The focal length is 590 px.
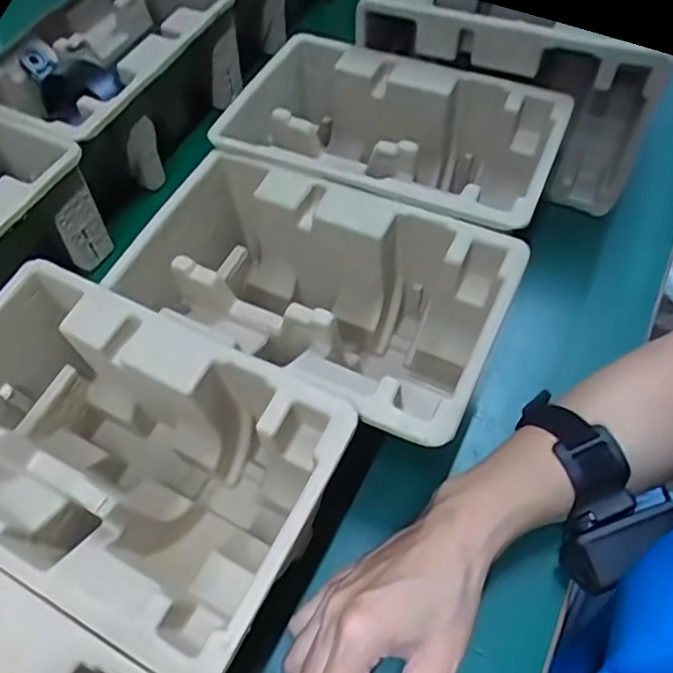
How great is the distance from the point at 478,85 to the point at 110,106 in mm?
276

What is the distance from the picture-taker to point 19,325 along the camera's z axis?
1.177 feet

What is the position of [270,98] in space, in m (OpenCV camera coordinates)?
(-0.047, -0.170, 0.419)

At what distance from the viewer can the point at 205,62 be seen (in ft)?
1.790

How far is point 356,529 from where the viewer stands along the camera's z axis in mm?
381

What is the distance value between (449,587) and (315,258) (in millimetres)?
220

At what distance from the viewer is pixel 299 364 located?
0.317 m

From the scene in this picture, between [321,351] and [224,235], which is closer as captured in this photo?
[321,351]

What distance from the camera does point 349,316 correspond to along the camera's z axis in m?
0.416

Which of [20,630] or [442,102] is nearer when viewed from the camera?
[20,630]

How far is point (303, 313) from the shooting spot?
1.096 ft

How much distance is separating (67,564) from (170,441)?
5.24 inches

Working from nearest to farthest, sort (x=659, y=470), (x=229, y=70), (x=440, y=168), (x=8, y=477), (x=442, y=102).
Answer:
(x=8, y=477) < (x=659, y=470) < (x=442, y=102) < (x=440, y=168) < (x=229, y=70)

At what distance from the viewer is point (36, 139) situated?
0.445m

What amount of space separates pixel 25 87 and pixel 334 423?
42.1cm

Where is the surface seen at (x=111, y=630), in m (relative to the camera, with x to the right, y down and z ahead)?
(-0.098, 0.128, 0.255)

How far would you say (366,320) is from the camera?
0.413 m

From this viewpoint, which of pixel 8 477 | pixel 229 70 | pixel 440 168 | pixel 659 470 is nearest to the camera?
pixel 8 477

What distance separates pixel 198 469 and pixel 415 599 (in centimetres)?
17.0

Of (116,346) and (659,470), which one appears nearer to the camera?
(116,346)

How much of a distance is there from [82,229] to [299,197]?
0.200 meters

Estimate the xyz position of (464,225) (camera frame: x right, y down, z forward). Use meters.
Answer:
(0.078, -0.067, 0.357)

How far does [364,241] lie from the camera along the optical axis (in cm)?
36.4
